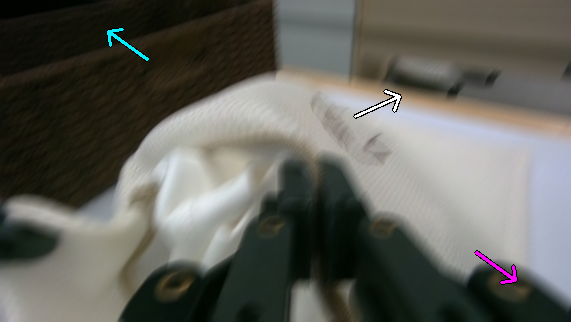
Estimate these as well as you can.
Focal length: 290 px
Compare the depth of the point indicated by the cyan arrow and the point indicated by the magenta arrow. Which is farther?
the point indicated by the cyan arrow
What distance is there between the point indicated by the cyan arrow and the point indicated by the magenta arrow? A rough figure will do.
around 23 inches
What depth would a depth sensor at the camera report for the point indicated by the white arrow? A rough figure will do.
around 16 inches
